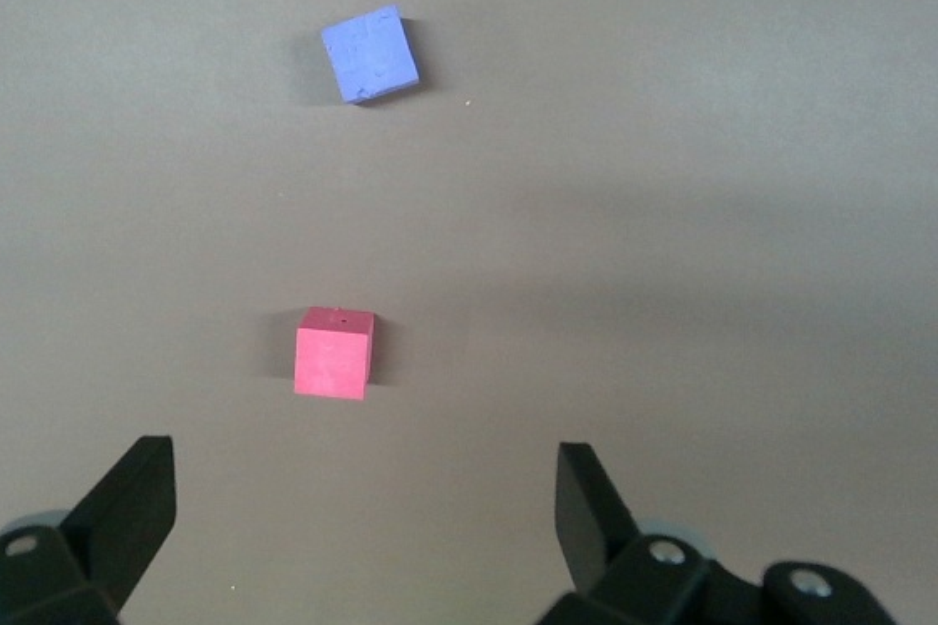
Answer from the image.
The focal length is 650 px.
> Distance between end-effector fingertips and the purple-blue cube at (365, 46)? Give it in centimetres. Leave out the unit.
39.2
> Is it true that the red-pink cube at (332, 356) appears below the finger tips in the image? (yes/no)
no
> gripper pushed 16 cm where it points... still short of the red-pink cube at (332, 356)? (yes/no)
yes
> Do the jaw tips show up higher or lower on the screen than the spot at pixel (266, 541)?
higher
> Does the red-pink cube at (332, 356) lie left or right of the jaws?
left
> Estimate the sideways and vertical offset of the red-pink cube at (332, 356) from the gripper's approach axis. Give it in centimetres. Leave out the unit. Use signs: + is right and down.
(-5.3, 7.3)
